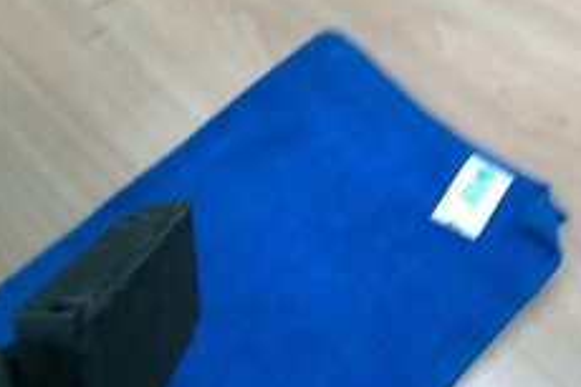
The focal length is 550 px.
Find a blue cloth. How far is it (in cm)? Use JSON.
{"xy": [359, 302], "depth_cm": 20.8}
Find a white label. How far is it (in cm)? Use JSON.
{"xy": [463, 211], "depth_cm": 22.2}
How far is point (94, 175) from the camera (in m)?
0.251
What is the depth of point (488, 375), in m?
0.197
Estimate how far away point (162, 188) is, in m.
0.241
